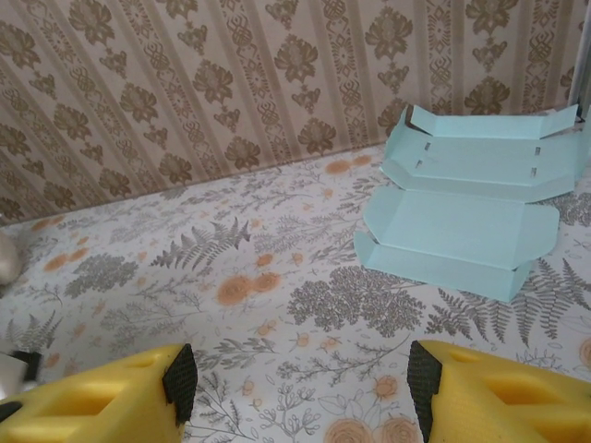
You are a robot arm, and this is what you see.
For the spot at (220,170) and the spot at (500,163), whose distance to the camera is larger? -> spot at (220,170)
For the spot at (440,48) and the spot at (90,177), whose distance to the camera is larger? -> spot at (90,177)
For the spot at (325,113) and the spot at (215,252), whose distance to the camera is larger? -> spot at (325,113)
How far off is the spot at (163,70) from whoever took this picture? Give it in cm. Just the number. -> 57.9
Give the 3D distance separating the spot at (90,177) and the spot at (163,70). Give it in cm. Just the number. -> 29.5
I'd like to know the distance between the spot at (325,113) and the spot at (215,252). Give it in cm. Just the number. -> 29.7
